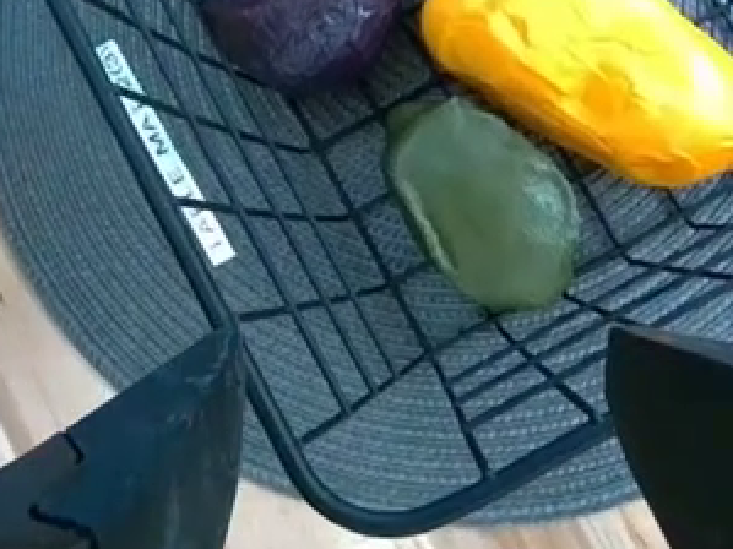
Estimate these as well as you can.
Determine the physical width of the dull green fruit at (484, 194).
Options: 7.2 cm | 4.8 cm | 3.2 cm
4.8 cm
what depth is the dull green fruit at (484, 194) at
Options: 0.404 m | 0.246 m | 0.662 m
0.246 m
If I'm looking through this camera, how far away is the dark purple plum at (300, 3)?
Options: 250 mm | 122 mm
250 mm
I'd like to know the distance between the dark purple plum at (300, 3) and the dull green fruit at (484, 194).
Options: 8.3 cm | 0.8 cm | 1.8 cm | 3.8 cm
8.3 cm
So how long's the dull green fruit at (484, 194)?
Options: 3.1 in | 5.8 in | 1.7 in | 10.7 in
3.1 in
